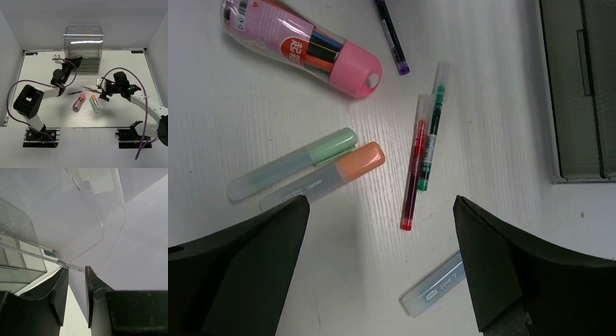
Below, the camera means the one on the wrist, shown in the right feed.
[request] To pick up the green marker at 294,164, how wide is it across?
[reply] 0.8 inches
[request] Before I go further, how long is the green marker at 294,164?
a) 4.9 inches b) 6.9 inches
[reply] a
